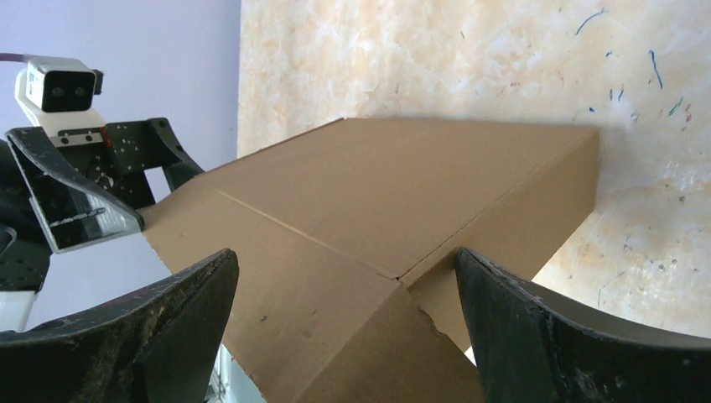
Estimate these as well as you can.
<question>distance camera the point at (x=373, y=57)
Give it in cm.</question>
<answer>roughly 42.0 centimetres</answer>
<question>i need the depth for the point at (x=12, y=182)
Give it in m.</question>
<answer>roughly 0.335 metres</answer>
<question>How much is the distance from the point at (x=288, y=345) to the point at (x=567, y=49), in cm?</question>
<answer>roughly 26.7 centimetres</answer>
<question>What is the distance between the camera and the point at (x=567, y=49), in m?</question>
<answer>roughly 0.253 metres</answer>
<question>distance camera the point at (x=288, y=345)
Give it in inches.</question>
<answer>roughly 4.7 inches</answer>
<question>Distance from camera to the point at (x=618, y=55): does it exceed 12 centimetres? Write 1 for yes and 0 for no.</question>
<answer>1</answer>
